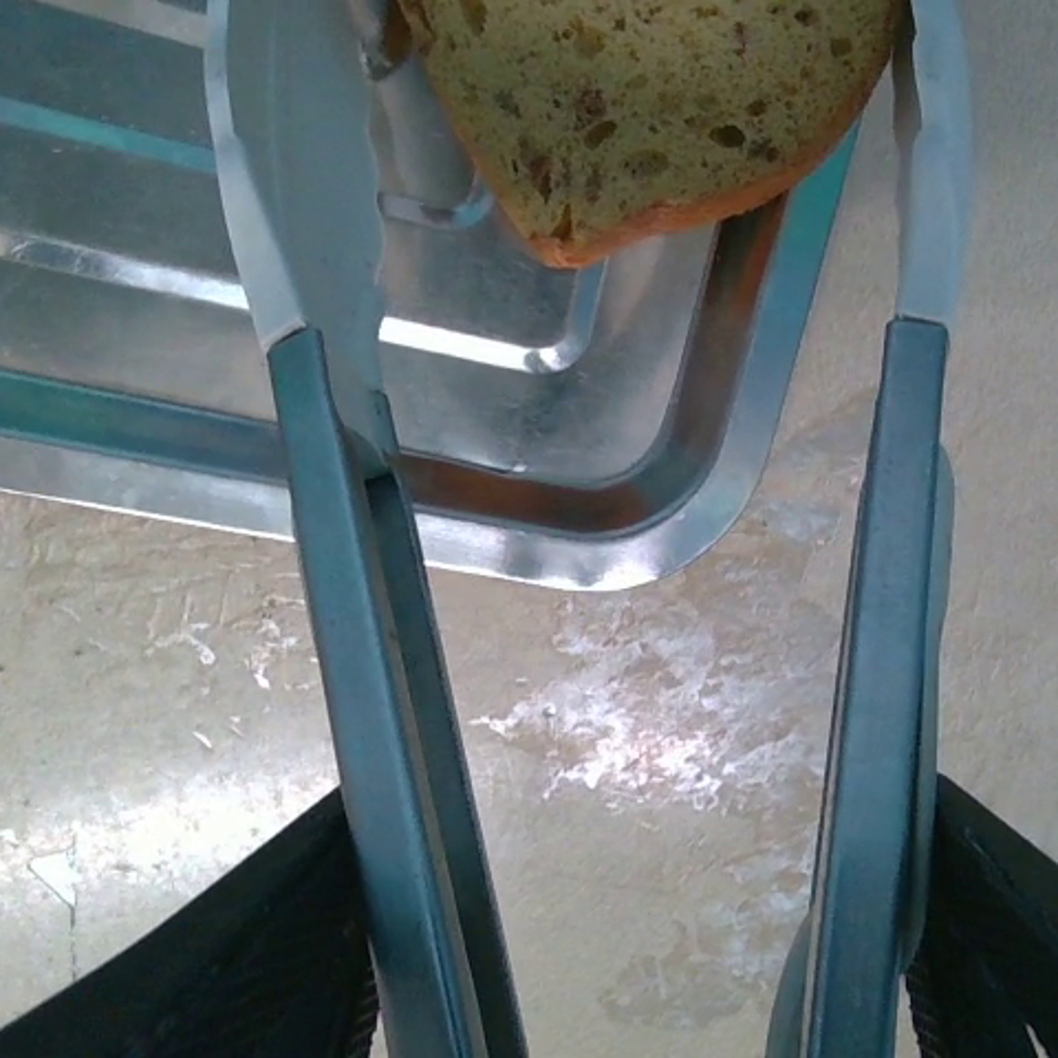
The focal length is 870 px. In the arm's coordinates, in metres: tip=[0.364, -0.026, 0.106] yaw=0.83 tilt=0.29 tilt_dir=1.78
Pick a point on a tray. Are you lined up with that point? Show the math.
Tray: pixel (587, 519)
Spot straight below the gripper: (573, 576)
Offset right in the picture ≈ 0.003 m
Offset up in the picture ≈ 0.011 m
Picture right, in the arm's axes = (cos(yaw), sin(yaw)) = (cos(0.83), sin(0.83)) = (0.675, 0.738)
Picture up, in the arm's axes = (-sin(yaw), cos(yaw)) = (-0.738, 0.675)
Move = offset right × picture right + offset up × picture up = 0.003 × (0.675, 0.738) + 0.011 × (-0.738, 0.675) = (-0.006, 0.010) m
Goal = tip + move = (0.364, -0.026) + (-0.006, 0.010) = (0.358, -0.016) m
Distance to move = √((-0.006)² + 0.010²) = 0.012 m
Lined up (within 0.02 m)? 0.012 < 0.02, so yes
